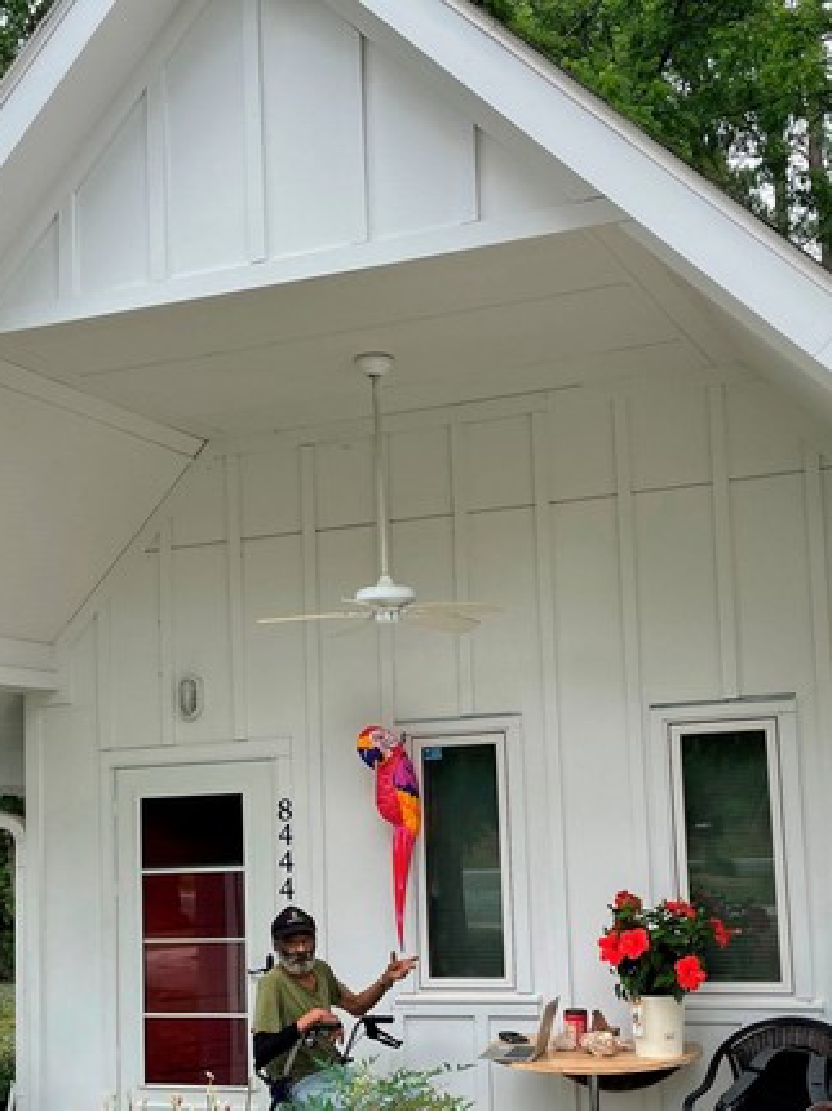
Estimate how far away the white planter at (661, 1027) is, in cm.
659.0
